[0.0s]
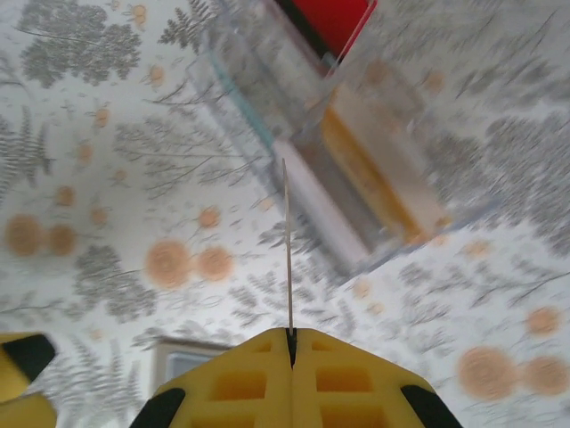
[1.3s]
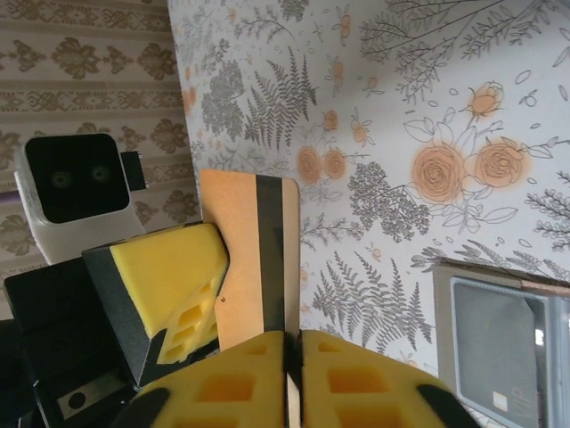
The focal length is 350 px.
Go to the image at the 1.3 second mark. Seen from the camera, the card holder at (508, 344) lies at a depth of 21.3 cm.
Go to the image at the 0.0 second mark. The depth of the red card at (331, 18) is 18.1 cm.
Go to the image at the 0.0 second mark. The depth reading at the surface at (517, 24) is 25.5 cm.
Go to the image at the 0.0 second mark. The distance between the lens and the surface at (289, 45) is 28.2 cm.
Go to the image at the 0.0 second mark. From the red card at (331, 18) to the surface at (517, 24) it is 16.8 cm.
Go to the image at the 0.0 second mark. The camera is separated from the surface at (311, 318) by 27.4 cm.
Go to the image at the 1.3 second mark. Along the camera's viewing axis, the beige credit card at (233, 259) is 11.4 cm out.
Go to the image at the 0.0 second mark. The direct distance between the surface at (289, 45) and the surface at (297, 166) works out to 13.9 cm.
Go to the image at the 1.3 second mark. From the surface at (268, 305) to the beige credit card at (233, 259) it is 2.3 cm.
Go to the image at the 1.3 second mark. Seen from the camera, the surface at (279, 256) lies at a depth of 9.0 cm.
